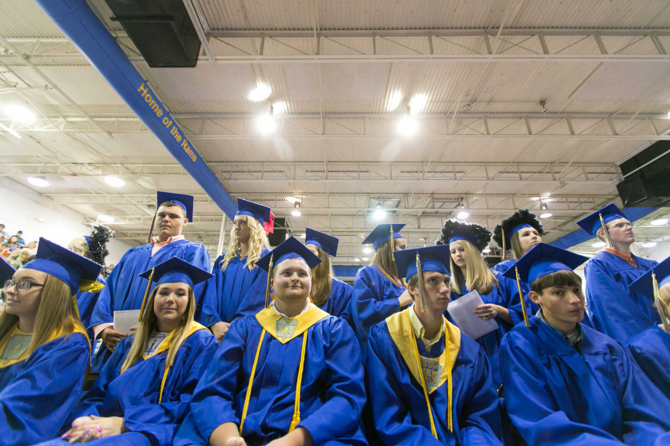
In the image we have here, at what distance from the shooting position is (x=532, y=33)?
5.33 meters

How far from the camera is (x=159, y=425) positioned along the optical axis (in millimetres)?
1454

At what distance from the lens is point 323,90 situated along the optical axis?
255 inches

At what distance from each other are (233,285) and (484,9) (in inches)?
236

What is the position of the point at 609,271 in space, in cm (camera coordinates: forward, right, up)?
(246, 238, -42)

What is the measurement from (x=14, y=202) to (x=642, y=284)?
52.4 feet

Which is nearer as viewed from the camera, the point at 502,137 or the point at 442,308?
the point at 442,308

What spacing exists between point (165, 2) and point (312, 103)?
3.63m

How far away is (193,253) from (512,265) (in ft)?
8.34

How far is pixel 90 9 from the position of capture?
12.8 ft

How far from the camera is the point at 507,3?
4.73m

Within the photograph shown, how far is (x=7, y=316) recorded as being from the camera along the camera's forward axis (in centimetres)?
171

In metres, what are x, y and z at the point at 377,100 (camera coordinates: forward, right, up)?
(6.81, 1.02, 2.95)

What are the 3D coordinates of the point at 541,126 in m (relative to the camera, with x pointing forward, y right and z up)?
(7.68, 5.60, 2.61)

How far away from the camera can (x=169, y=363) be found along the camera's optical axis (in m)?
1.68

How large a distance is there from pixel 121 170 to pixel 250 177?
4.27 meters

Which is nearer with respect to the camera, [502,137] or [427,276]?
[427,276]

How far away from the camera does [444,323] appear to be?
5.75 feet

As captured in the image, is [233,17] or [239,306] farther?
[233,17]

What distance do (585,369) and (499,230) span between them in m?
1.83

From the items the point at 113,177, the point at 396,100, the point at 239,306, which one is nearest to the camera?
the point at 239,306

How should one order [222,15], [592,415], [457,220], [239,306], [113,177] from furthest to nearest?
[113,177] > [222,15] > [457,220] > [239,306] > [592,415]

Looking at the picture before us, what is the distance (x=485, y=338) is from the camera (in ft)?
6.99
